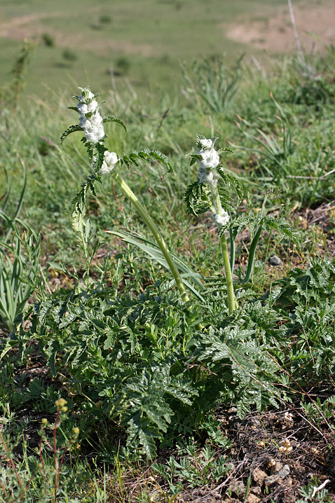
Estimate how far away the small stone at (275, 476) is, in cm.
158.8
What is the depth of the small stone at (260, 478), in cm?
159.5
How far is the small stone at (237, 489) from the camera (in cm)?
158.7
